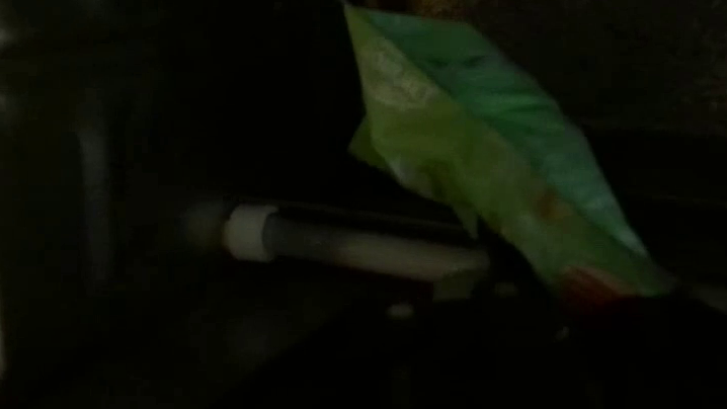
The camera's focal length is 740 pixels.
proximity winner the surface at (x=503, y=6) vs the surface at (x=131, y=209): The surface at (x=131, y=209).
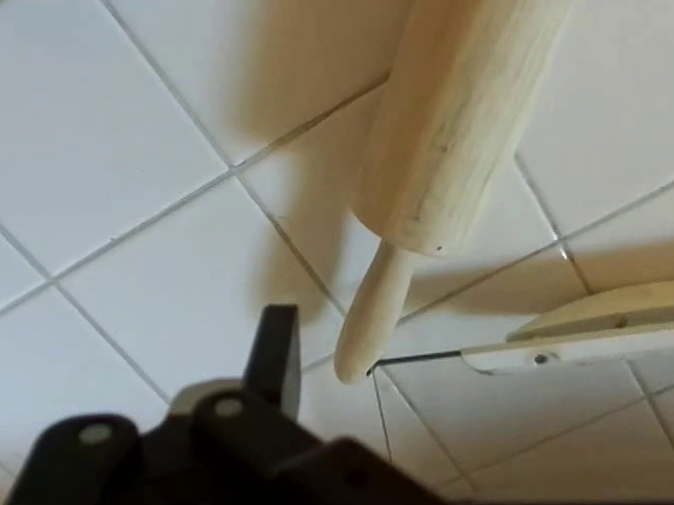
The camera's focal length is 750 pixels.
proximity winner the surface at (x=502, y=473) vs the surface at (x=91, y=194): The surface at (x=91, y=194).
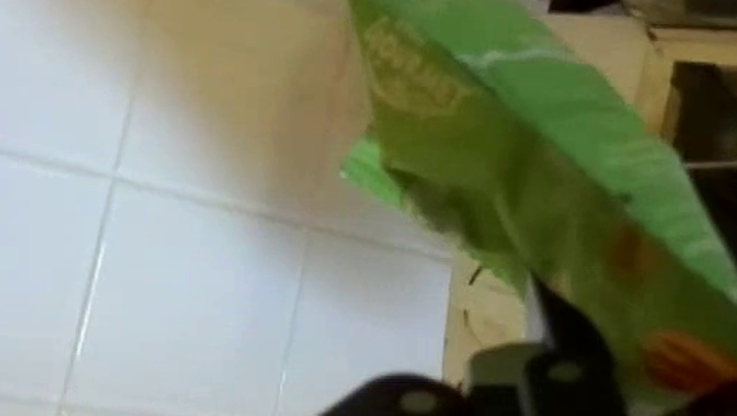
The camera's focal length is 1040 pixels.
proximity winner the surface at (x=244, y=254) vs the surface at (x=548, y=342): The surface at (x=548, y=342).
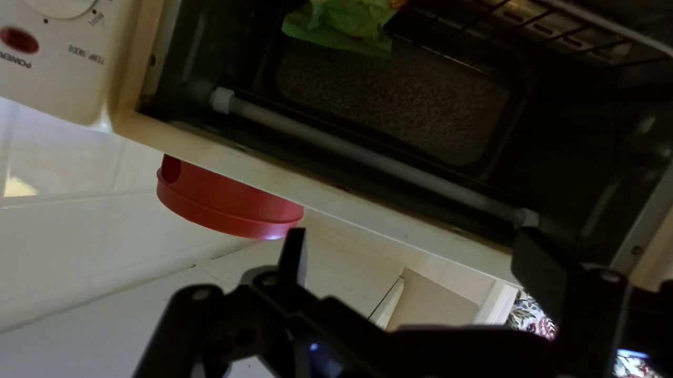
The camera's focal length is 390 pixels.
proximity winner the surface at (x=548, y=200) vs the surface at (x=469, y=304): The surface at (x=548, y=200).
